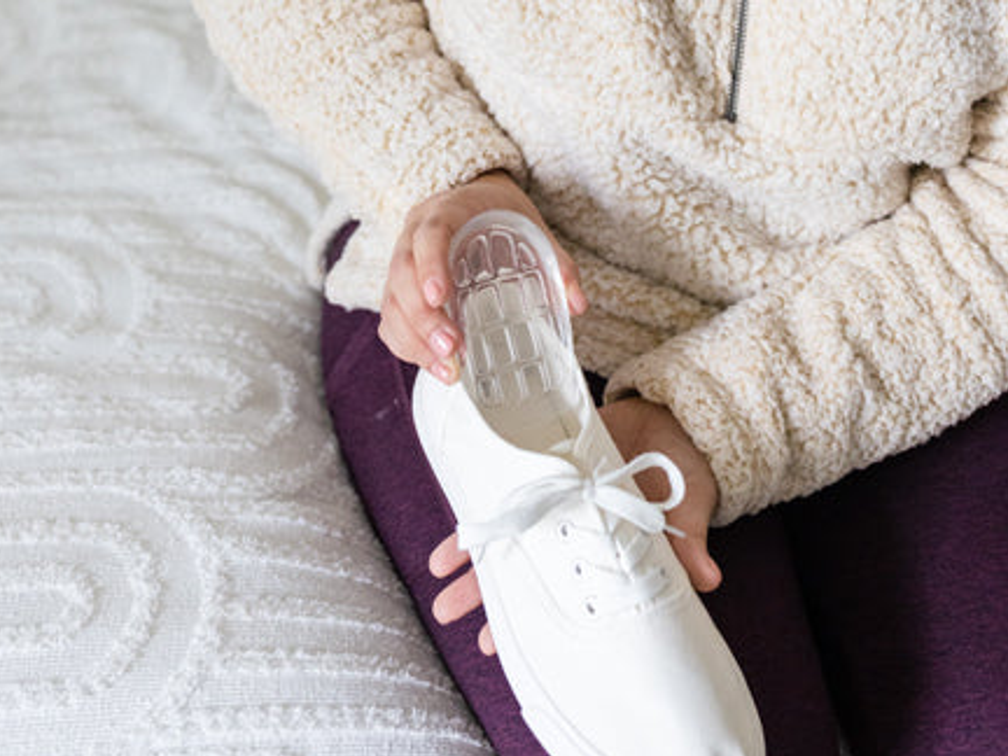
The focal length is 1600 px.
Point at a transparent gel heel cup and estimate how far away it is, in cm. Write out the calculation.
Location: (514, 327)
Opposite edges: (491, 211), (537, 446)
Size in pixels = sqrt((537 - 491)^2 + (446 - 211)^2) = 239 px
Actual size: about 10.6 cm
Depth = focal length * actual size / size in pixels = 1600 * 10.6 / 239 = 71.0 cm
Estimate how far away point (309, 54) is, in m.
0.756
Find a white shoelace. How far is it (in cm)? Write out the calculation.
Location: (593, 540)
Opposite edges: (460, 523), (680, 530)
Size in pixels = sqrt((680 - 460)^2 + (530 - 523)^2) = 220 px
Actual size: about 9.0 cm
Depth = focal length * actual size / size in pixels = 1600 * 9.0 / 220 = 65.5 cm
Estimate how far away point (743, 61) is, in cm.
72.4
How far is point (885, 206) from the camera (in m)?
0.775
